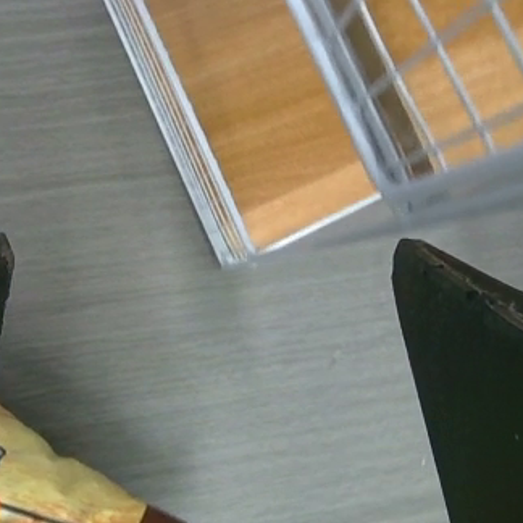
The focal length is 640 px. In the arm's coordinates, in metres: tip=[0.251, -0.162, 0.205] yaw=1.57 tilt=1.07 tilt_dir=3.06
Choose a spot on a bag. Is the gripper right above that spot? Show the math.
Bag: at (33, 504)
Going straight down, the gripper lands at: (162, 279)
Gap right in the image ~ -0.052 m
Gap up in the image ~ -0.085 m
Image right, in the arm's axes = (cos(yaw), sin(yaw)) = (cos(1.57), sin(1.57)) = (0.001, 1.000)
Image up, in the arm's axes = (-sin(yaw), cos(yaw)) = (-1.000, 0.001)
Move = gap right * image right + gap up * image up = -0.052 * (0.001, 1.000) + (-0.085) * (-1.000, 0.001) = (0.085, -0.052) m
New position = tip + move = (0.251, -0.162) + (0.085, -0.052) = (0.336, -0.214) m
Length of the move = sqrt(0.085**2 + (-0.052)**2) = 0.100 m
Lined up (within 0.02 m)? 0.100 >= 0.02, so no
